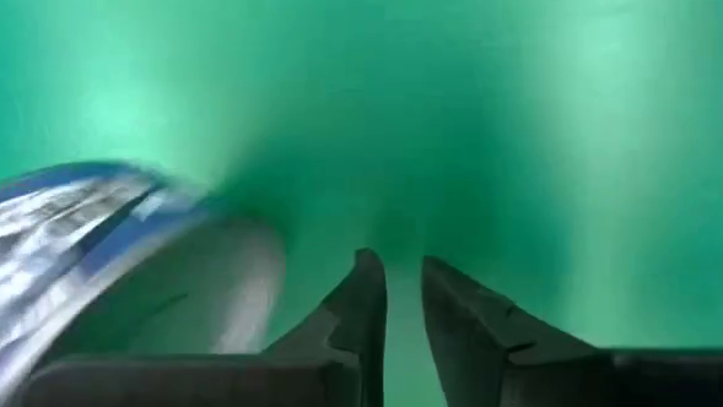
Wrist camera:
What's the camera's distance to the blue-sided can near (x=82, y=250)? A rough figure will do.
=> 3 inches
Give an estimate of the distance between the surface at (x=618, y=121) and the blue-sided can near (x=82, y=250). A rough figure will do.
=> 5 inches
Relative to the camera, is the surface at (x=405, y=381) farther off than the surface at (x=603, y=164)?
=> Yes
